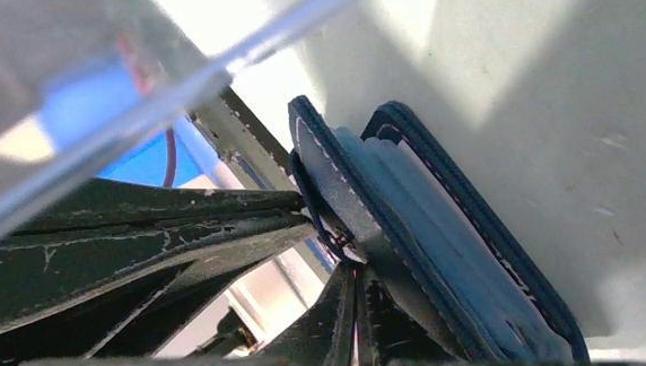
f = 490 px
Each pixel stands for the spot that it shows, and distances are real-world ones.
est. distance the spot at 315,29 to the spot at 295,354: 2.7 inches
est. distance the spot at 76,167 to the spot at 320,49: 2.5 inches
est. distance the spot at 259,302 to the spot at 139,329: 15.5 inches
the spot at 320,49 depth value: 4.4 inches
